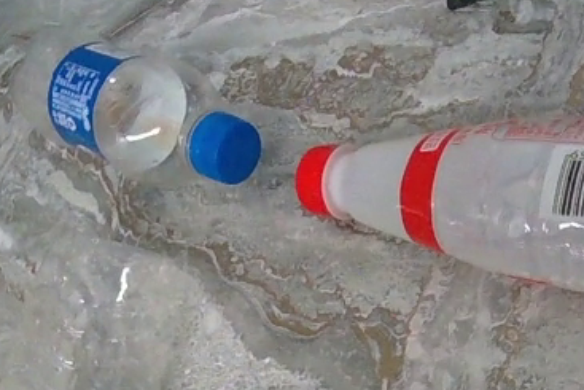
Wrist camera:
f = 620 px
[request] If I'm looking through this camera, how far away is the red cap @ [311, 169] (cm)? Number only.
[reply] 25.5
[request] How much jaw opening does the blue cap @ [226, 145] require (cm)? Number only.
[reply] 3.2
[request] Give me the width of the blue-labelled bottle @ [145, 112], please. (in cm) Number only.
[reply] 6.1
[request] The blue cap @ [226, 145] from the blue-labelled bottle @ [145, 112], distance (cm)? Number only.
[reply] 5.1
[request] What's the depth of the blue cap @ [226, 145] in this frame (cm)? Number only.
[reply] 27.3
[request] Need depth of the blue-labelled bottle @ [145, 112] from the camera. (in cm) Number only.
[reply] 29.4
